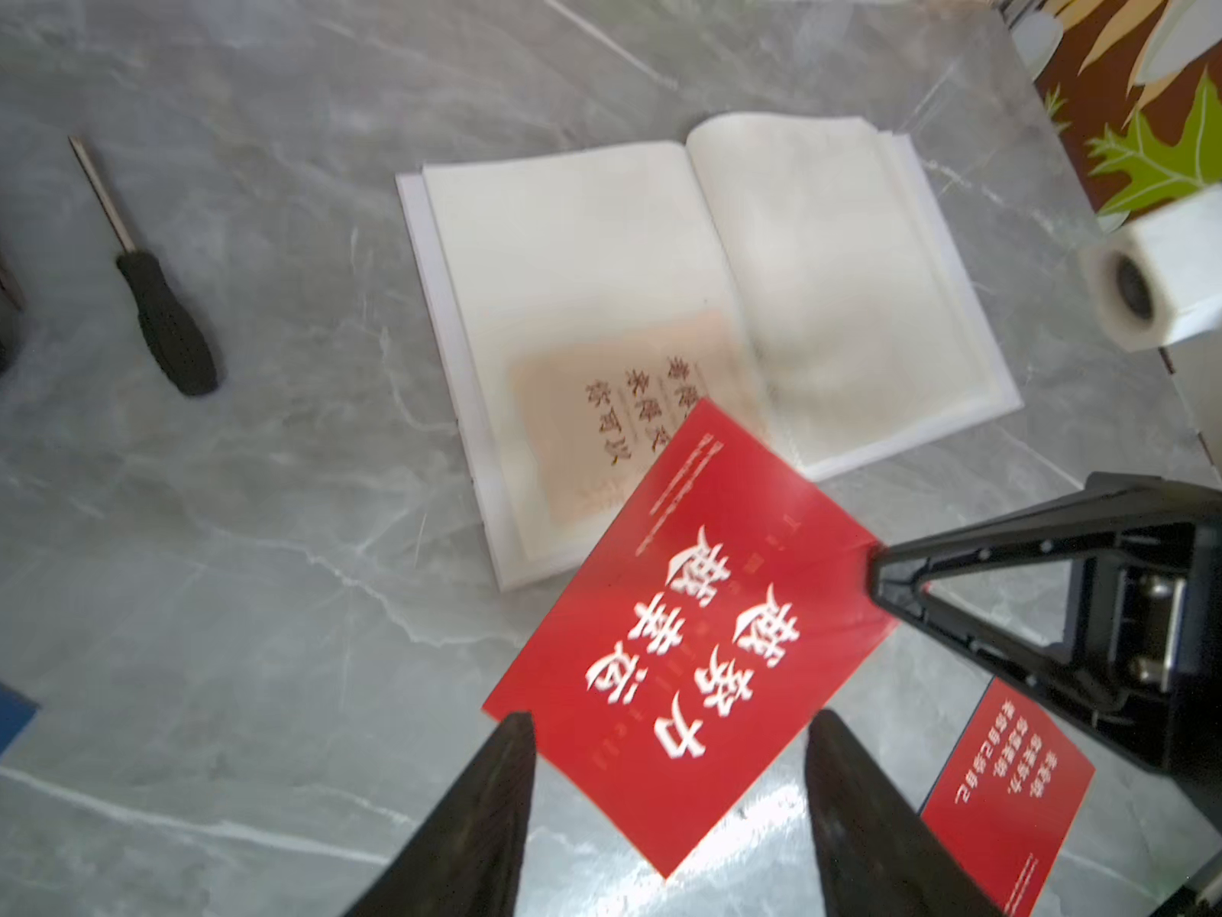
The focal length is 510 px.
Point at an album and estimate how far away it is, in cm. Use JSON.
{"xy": [826, 263], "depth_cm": 39.1}
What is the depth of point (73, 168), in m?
0.265
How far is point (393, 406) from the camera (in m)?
0.281
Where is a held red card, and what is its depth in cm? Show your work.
Pixel: (692, 635)
Opposite edges: (565, 775), (819, 490)
Apparent size = sqrt((819 - 565)**2 + (775 - 490)**2) = 382 px
Actual size ~ 13.5 cm
Distance from the camera = focal length * actual size / apparent size = 510 * 13.5 / 382 = 18.0 cm
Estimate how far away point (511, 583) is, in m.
0.275
